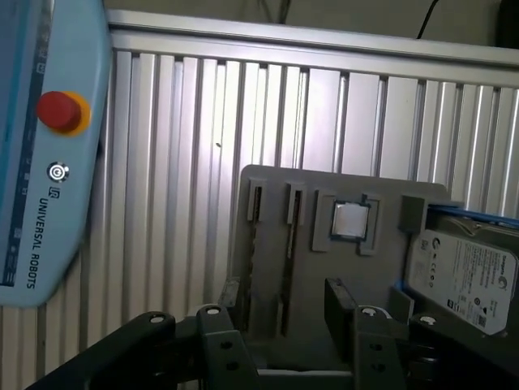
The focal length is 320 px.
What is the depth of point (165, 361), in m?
0.100
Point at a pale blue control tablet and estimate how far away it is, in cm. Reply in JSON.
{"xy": [49, 145], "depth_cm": 26.5}
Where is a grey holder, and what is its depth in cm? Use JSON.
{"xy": [324, 268], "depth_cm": 31.5}
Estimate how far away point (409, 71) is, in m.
0.312
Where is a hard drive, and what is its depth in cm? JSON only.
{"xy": [462, 275], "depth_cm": 24.2}
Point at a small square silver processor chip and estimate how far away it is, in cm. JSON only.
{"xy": [351, 220], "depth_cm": 30.2}
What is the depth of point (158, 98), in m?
0.300
